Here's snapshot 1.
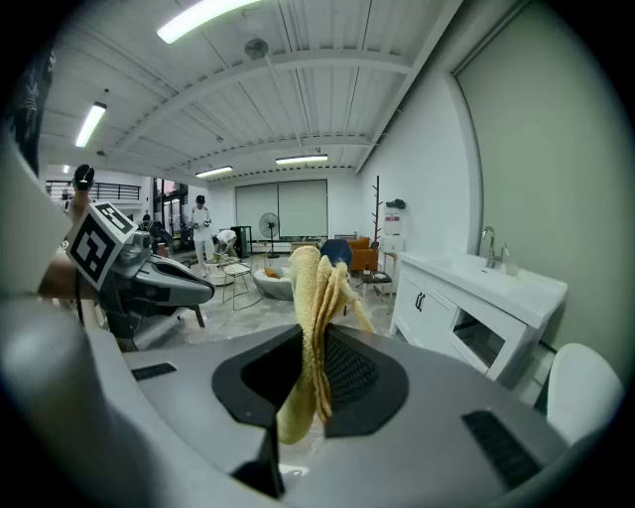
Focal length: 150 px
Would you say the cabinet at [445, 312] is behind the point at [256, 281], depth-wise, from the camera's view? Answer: no
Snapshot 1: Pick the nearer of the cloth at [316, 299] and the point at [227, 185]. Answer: the cloth at [316, 299]
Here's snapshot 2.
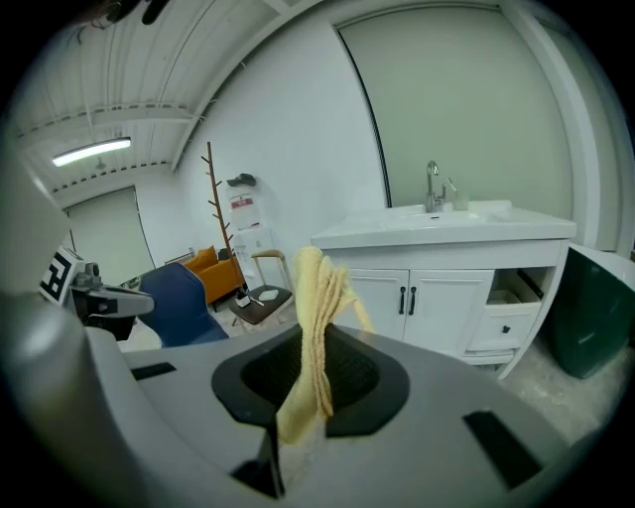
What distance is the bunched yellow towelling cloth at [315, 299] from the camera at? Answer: 0.10 meters
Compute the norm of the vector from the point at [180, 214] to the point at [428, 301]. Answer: 4.48 meters
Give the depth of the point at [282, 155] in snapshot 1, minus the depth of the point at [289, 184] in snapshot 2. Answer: 2.37 meters
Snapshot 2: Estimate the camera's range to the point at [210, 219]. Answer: 2.11 meters
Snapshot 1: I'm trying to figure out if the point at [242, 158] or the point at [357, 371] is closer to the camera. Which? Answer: the point at [357, 371]
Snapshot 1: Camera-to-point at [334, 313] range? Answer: 0.10 meters
